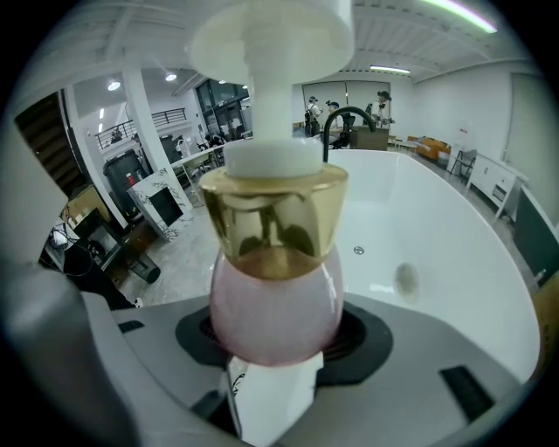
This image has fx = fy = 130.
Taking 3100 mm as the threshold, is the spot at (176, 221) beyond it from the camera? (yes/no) No.
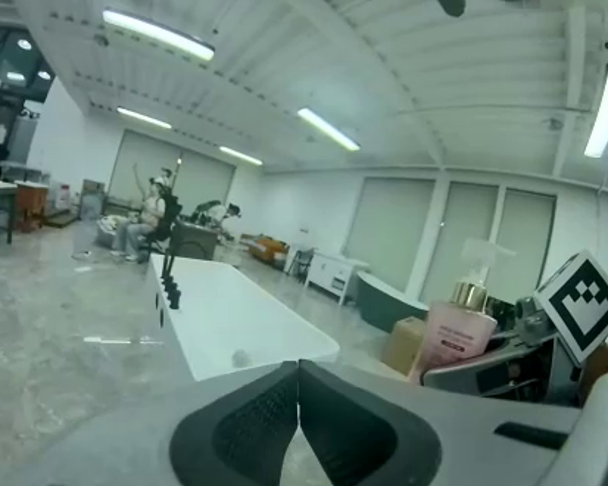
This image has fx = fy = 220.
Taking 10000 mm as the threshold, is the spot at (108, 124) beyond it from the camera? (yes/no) No.
